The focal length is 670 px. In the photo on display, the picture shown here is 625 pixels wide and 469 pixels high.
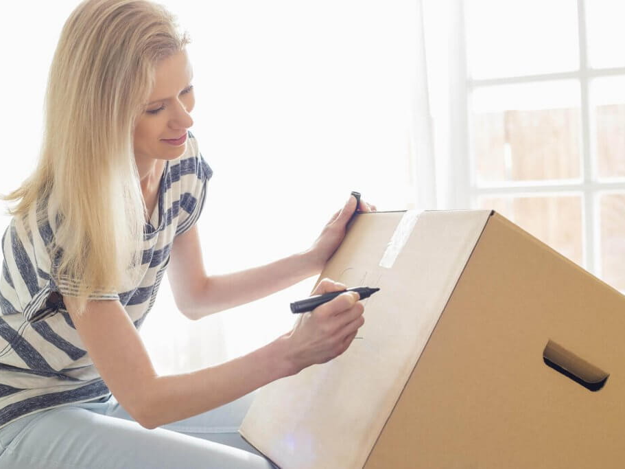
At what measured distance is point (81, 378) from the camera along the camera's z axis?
1.02 m

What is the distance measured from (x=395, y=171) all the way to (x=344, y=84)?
0.23 meters

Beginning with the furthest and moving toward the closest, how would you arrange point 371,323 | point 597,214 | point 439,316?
point 597,214
point 371,323
point 439,316

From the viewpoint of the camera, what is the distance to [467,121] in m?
1.54

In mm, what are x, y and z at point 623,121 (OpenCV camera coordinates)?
(1940, -705, 4196)

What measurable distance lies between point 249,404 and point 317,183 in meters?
0.65

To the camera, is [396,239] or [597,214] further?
[597,214]

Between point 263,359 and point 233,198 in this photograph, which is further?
point 233,198

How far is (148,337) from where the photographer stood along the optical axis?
183cm

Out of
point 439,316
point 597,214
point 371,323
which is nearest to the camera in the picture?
point 439,316

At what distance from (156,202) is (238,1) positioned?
30.7 inches

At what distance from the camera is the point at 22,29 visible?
6.24 feet

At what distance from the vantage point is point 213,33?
65.7 inches

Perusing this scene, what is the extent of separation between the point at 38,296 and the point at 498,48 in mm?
1144

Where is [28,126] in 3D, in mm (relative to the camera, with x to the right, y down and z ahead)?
(-820, -313, 1940)

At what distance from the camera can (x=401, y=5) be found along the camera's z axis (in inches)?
58.9

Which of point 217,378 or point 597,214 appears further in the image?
point 597,214

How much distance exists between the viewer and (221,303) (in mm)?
1213

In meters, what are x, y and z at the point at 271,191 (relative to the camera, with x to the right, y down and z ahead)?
(-0.10, -0.11, 1.65)

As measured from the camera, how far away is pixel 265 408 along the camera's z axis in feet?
3.07

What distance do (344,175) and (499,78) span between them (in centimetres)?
42

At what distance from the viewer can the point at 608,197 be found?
4317 mm

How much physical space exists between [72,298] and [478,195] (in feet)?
3.31
